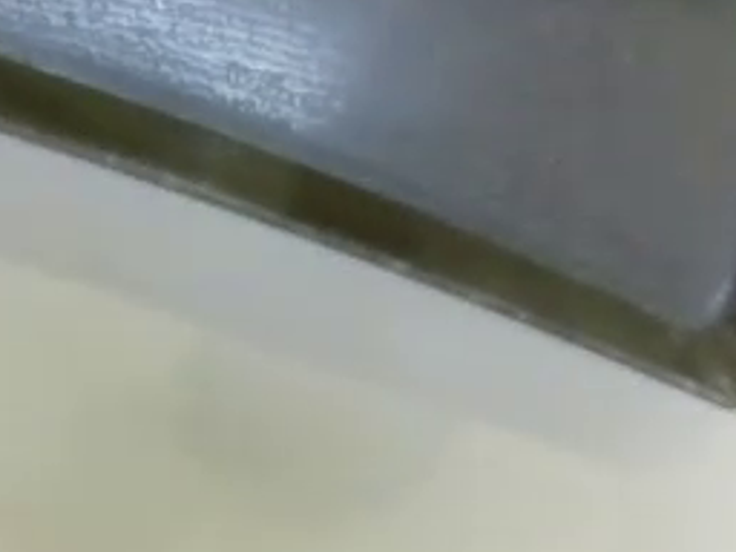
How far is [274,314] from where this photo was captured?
30.9 centimetres

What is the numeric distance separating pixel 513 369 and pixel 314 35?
0.122 meters

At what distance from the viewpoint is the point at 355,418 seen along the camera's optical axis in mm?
323

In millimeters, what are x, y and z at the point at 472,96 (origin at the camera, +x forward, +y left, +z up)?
(311, -32, 54)

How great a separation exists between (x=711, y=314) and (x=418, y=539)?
0.127 m

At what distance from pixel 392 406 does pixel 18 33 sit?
0.520ft

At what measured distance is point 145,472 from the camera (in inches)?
12.08

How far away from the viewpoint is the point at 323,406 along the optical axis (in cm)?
31.9

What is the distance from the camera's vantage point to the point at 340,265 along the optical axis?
0.311 m

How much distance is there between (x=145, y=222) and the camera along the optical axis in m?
0.293

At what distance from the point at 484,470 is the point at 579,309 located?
62 millimetres

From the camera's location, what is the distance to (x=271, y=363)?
1.024 feet

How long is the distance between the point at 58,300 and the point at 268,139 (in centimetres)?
7.6

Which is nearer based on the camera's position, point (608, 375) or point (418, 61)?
point (418, 61)

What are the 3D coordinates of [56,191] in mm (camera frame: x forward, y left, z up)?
(284, 87, 25)

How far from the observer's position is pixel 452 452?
1.096 ft

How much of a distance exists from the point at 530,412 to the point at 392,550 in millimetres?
64

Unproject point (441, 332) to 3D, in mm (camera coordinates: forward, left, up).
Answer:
(324, -23, -17)

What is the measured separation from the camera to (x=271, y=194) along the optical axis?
0.284 m
